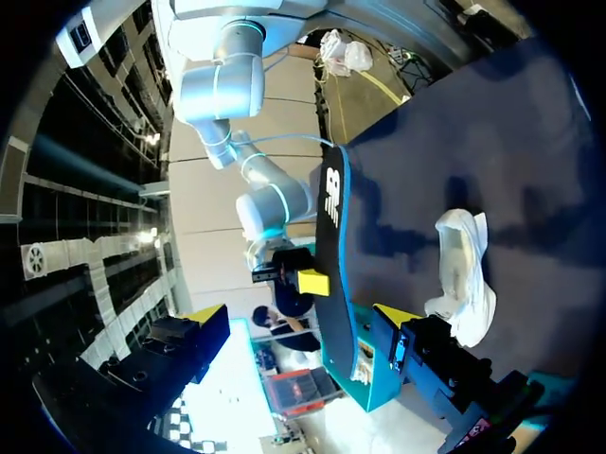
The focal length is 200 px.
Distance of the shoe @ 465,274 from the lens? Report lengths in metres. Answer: About 0.25 metres.
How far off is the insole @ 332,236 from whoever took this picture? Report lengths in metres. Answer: About 0.18 metres.
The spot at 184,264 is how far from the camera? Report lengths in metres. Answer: About 2.06 metres.
